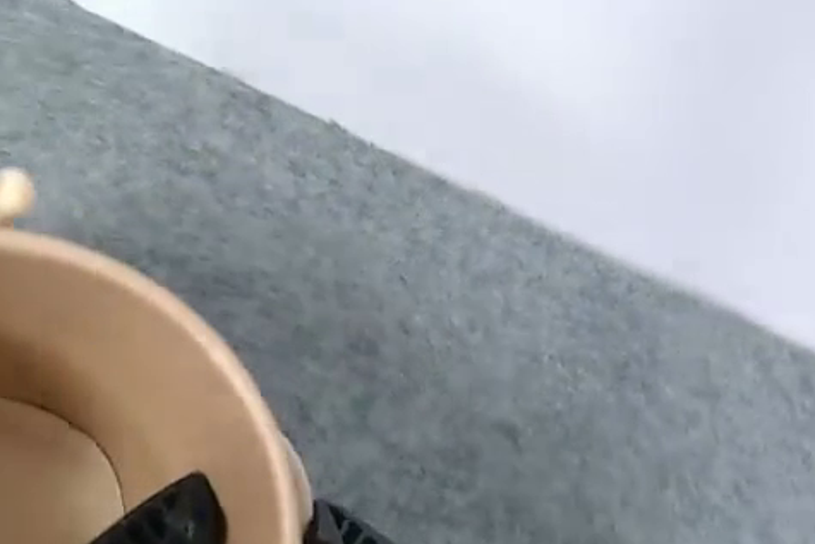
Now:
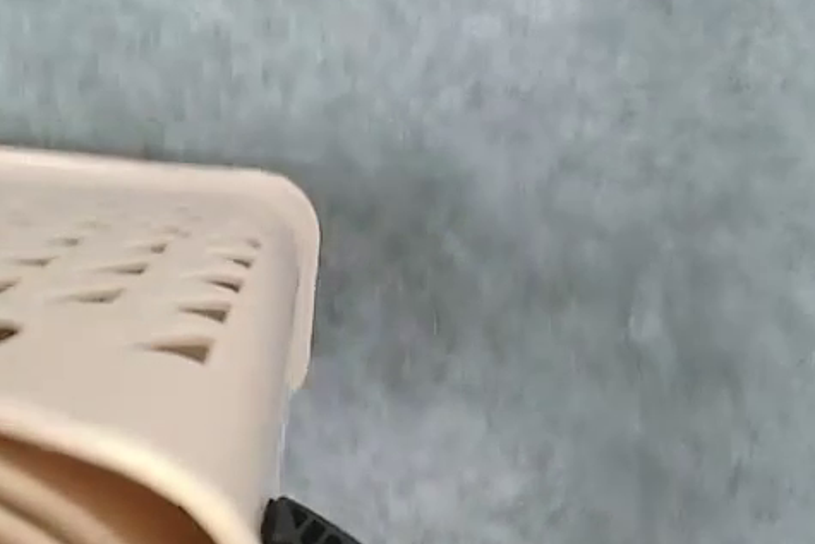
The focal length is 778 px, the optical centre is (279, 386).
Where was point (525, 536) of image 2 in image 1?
out of view
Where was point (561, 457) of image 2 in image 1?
out of view
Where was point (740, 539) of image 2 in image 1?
out of view
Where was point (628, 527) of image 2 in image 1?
out of view
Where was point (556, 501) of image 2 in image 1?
out of view
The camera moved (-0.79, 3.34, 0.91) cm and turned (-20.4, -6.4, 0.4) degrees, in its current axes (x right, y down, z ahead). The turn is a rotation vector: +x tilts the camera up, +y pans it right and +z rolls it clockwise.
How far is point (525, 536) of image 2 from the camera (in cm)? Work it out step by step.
Match in image 1: out of view, so can't triangulate
Depth ≈ 26.6 cm
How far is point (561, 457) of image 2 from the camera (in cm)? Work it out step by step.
Match in image 1: out of view, so can't triangulate
Depth ≈ 26.4 cm
